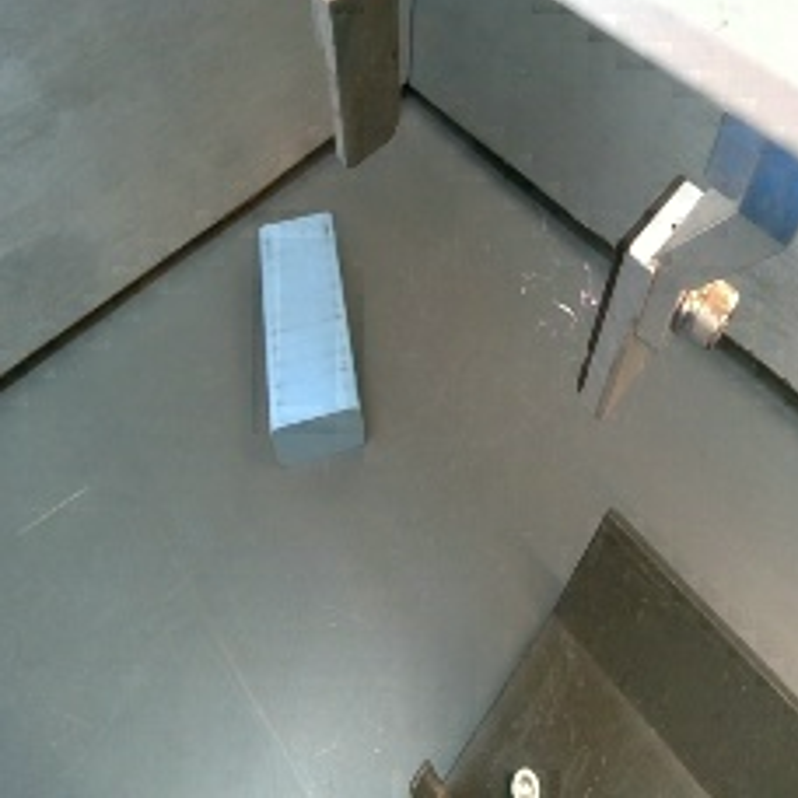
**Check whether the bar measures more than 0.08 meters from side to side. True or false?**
false

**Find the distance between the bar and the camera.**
about 0.265 meters

